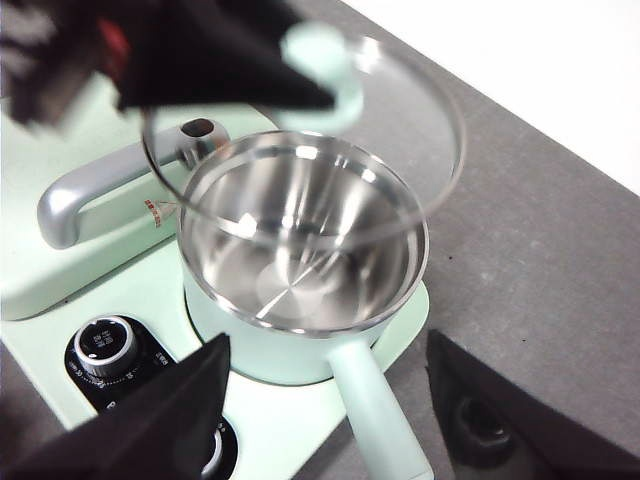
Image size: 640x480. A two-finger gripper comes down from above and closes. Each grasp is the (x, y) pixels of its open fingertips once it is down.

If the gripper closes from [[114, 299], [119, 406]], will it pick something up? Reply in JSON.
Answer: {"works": true}

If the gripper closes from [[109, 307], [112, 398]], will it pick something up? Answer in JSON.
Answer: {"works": true}

